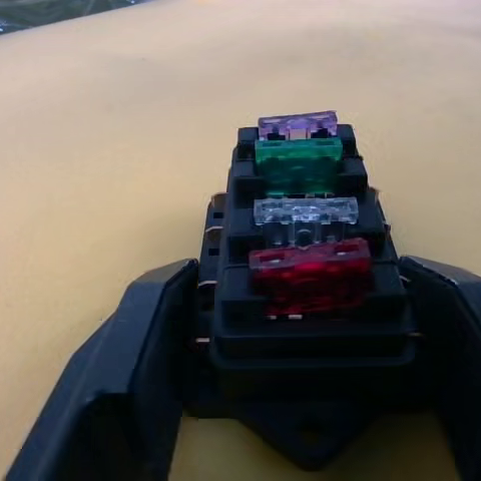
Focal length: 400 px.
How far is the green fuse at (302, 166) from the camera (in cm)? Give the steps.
Real size ≈ 2.1 cm
Edges: (257, 168), (339, 165)
Size in the image = √((339 − 257)² + (168 − 165)²) = 82 px
Distance = focal length × real size ÷ size in the image = 400 × 2.1 ÷ 82 = 10.2 cm
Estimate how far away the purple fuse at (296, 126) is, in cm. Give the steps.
Real size ≈ 2.2 cm
Edges: (259, 130), (336, 122)
Size in the image = √((336 − 259)² + (130 − 122)²) = 77 px
Distance = focal length × real size ÷ size in the image = 400 × 2.2 ÷ 77 = 11.4 cm
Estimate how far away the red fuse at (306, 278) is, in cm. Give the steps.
Real size ≈ 2.2 cm
Edges: (254, 285), (370, 271)
Size in the image = √((370 − 254)² + (285 − 271)²) = 117 px
Distance = focal length × real size ÷ size in the image = 400 × 2.2 ÷ 117 = 7.5 cm
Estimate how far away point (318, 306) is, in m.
0.075
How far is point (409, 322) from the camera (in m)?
0.074
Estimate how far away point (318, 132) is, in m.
0.111
